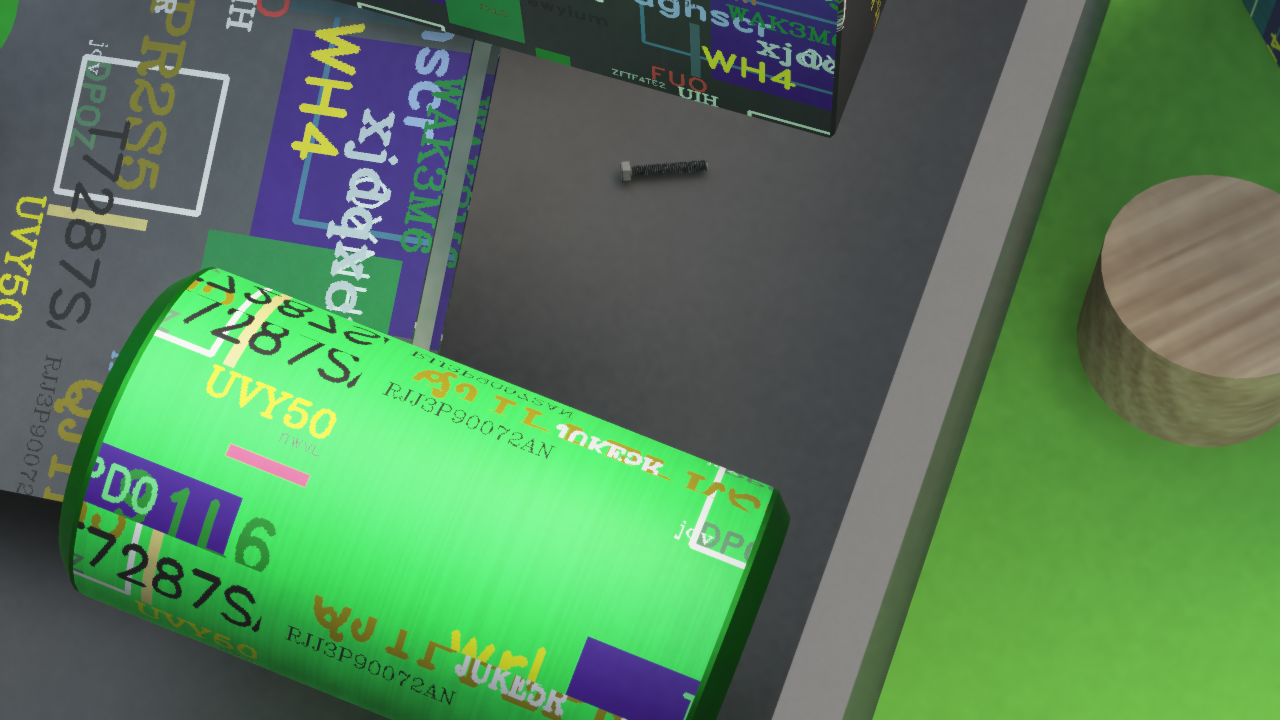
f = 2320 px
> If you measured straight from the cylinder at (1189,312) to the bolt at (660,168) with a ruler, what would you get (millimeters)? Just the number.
134
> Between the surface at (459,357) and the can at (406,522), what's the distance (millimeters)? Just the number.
148
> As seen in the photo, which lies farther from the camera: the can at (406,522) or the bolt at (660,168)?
bolt
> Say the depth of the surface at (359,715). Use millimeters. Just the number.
500
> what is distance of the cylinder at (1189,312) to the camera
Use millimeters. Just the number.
523
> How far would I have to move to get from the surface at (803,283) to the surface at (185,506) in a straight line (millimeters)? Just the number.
200
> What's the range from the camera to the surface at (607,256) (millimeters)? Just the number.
563
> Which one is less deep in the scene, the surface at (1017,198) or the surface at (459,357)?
surface at (1017,198)
